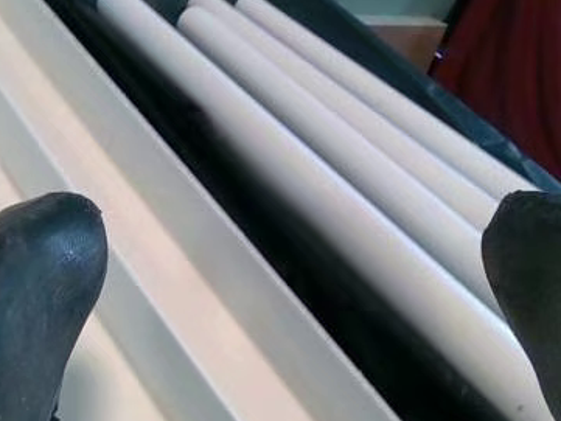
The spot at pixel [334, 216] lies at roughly 29 centimetres from the camera.
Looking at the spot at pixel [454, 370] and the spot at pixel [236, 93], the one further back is the spot at pixel [236, 93].
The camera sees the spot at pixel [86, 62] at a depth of 29 centimetres.
